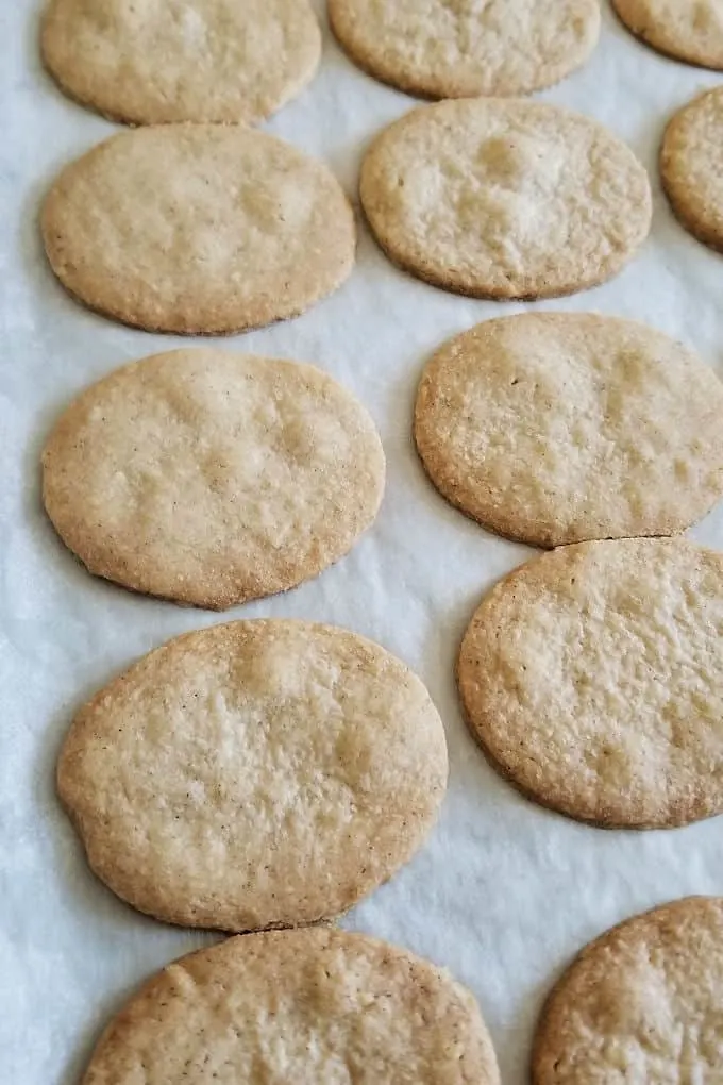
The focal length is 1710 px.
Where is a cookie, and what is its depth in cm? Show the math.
Location: (253, 775)
Edges: (67, 808), (444, 744)
Size in the image = √((444 − 67)² + (808 − 744)²) = 382 px
Real size ≈ 6.8 cm
Distance = focal length × real size / size in the image = 1710 × 6.8 / 382 = 30.4 cm
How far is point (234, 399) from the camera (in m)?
0.343
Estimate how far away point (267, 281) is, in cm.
35.9
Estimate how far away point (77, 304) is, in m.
0.358
